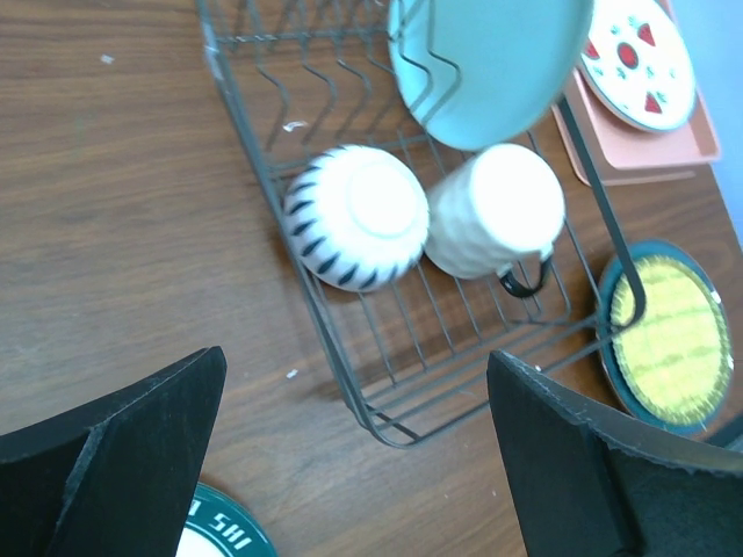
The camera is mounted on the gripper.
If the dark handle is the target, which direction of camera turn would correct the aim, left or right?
right
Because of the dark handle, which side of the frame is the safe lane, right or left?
left
